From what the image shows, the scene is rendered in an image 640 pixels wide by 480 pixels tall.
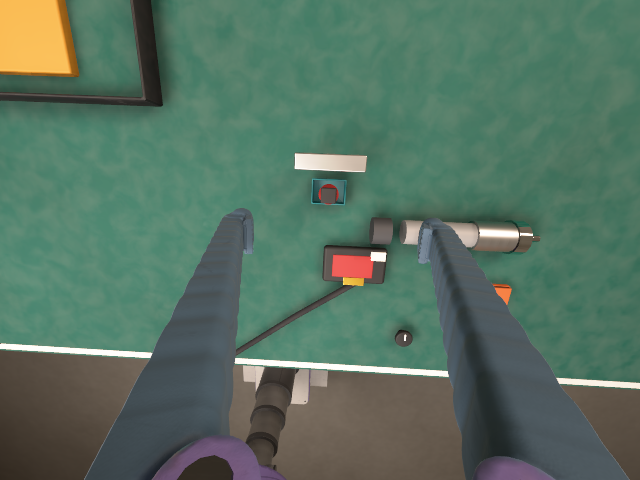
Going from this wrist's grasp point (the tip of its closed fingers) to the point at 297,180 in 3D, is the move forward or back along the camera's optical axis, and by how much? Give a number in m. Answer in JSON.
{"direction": "forward", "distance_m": 0.268}

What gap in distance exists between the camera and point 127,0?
0.489 metres

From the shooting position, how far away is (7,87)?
1.770 feet

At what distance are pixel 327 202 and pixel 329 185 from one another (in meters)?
0.038

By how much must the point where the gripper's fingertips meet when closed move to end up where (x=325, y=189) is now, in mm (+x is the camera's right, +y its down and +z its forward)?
(-8, -85, 172)

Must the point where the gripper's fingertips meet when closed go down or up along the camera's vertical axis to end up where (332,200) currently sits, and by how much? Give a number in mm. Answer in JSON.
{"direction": "up", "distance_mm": 65}

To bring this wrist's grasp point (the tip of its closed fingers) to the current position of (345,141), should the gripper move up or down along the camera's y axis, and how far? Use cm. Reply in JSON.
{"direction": "up", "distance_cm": 20.2}

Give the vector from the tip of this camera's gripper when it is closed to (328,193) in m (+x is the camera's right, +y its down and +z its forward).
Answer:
(-0.002, -0.078, 0.174)

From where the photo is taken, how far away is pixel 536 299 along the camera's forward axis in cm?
62.9

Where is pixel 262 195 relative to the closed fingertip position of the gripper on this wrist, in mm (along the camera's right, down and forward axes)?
(-150, -93, 280)

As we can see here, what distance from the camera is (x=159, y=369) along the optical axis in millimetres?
69

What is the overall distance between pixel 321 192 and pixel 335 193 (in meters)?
0.026

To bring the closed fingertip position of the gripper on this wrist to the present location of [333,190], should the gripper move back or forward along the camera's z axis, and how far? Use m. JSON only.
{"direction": "forward", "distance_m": 0.172}

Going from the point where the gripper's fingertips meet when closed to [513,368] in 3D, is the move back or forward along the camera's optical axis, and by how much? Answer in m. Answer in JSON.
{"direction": "back", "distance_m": 0.227}

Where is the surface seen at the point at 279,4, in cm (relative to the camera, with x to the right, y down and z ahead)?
(-7.7, -44.7, 48.2)

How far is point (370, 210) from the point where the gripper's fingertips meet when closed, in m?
0.303

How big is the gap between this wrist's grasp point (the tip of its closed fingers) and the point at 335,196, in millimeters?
190

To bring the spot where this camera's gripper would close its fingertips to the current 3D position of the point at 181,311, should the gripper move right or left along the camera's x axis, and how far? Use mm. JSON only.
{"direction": "left", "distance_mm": 71}

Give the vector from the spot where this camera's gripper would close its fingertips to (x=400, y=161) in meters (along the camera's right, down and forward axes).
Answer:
(0.157, -0.161, 0.249)
